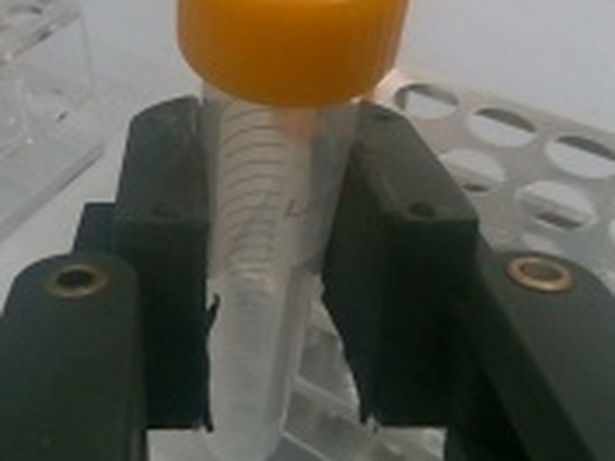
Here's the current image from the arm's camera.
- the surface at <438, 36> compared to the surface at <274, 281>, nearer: the surface at <274, 281>
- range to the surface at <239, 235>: 8 centimeters
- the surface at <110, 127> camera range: 34 centimeters
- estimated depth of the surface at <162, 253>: 8 centimeters
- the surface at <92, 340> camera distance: 6 centimeters
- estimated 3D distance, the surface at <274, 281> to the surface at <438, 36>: 34 centimeters
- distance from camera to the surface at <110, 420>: 6 centimeters
